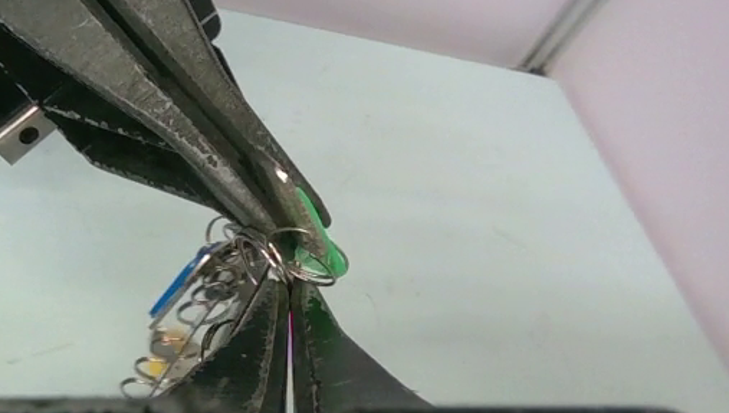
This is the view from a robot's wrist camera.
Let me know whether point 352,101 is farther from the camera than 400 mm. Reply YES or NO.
YES
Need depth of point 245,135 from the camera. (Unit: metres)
approximately 0.136 m
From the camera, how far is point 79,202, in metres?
approximately 0.456 m
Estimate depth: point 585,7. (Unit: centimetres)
approximately 87.9 cm
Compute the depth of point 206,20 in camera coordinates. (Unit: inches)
approximately 7.3 in
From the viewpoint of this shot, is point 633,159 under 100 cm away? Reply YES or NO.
YES
